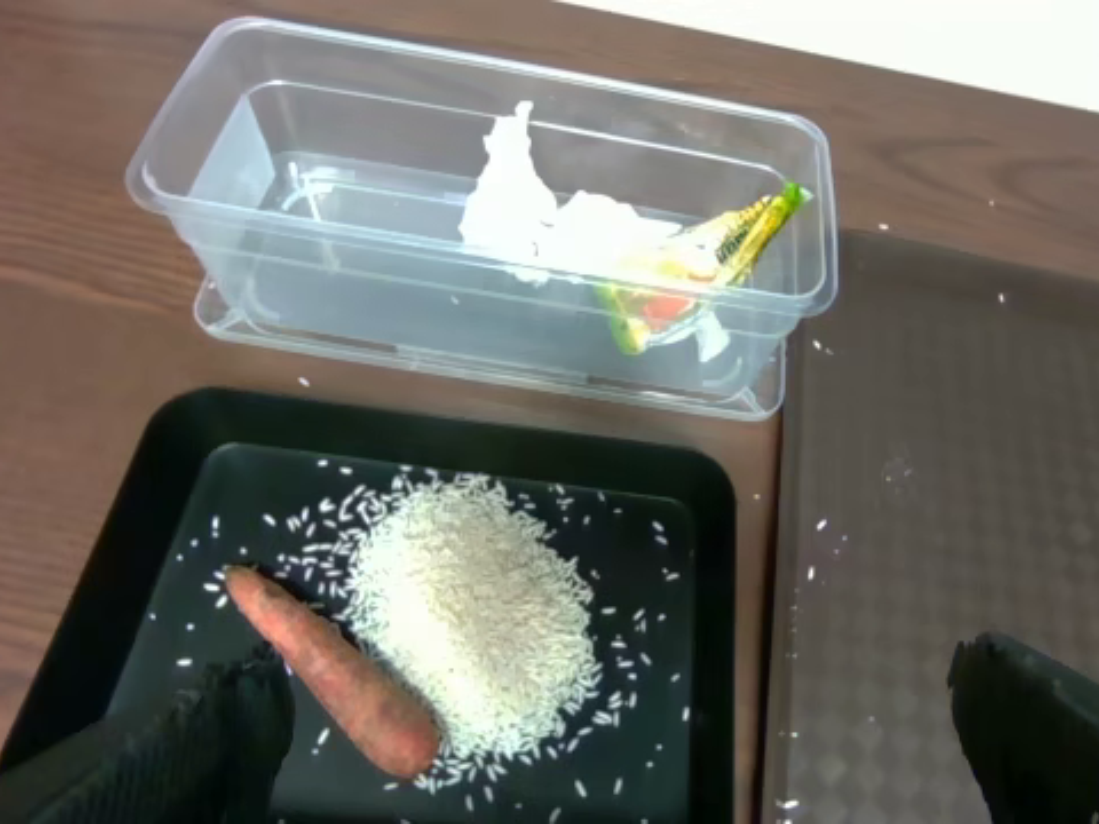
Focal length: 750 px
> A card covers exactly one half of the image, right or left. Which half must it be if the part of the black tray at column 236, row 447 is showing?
Right
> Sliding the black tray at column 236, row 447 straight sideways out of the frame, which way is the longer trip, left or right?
Right
